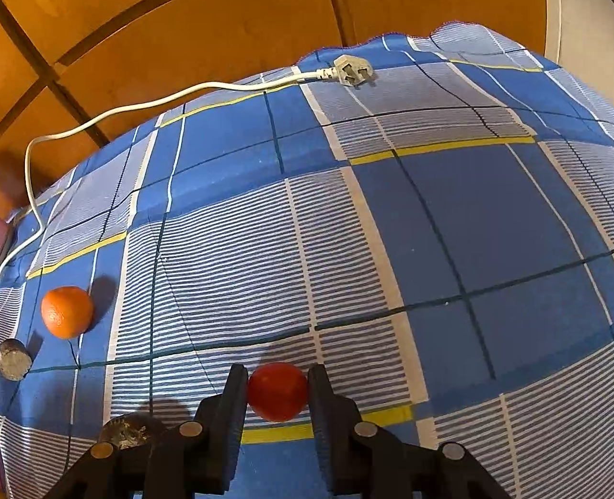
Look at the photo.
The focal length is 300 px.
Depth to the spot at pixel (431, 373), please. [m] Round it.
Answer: 0.11 meters.
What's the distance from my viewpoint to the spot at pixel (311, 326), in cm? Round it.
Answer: 14 centimeters.
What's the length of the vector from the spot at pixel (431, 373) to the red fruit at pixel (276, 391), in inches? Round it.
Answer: 3 inches.
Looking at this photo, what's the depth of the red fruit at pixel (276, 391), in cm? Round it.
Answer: 10 centimeters.
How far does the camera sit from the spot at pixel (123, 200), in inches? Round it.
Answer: 9 inches.
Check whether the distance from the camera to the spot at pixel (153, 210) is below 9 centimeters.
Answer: No.
